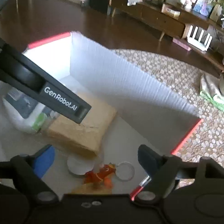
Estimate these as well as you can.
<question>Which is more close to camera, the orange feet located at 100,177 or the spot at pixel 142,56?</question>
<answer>the orange feet located at 100,177</answer>
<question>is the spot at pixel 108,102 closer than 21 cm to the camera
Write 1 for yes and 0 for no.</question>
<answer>0</answer>
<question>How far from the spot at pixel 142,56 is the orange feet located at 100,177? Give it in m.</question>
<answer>0.389 m</answer>
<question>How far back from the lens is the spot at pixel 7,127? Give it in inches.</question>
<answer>10.1 in</answer>
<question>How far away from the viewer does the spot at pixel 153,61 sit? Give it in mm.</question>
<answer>482 mm</answer>
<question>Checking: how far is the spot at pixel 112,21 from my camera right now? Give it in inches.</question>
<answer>81.9 in</answer>
